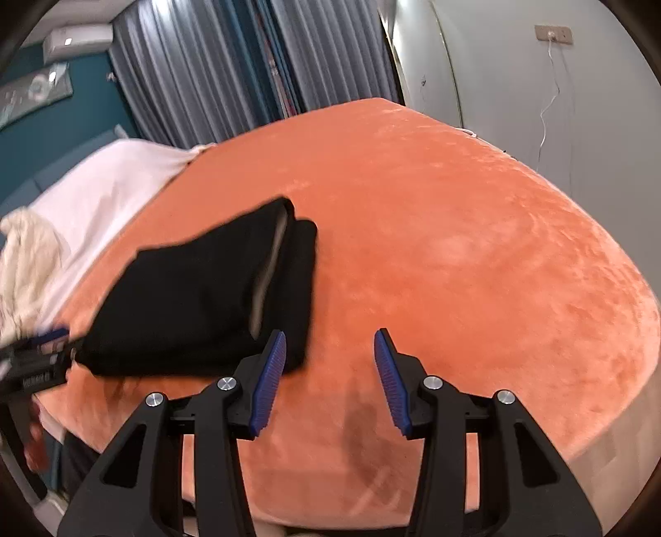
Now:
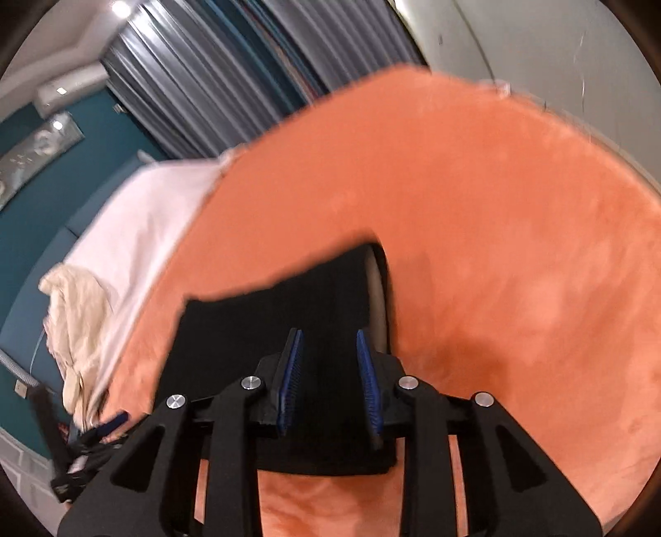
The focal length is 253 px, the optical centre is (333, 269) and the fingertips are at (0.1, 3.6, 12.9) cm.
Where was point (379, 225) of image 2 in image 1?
[322, 204]
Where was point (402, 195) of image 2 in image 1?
[348, 186]
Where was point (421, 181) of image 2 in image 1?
[367, 177]
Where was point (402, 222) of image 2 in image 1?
[343, 201]
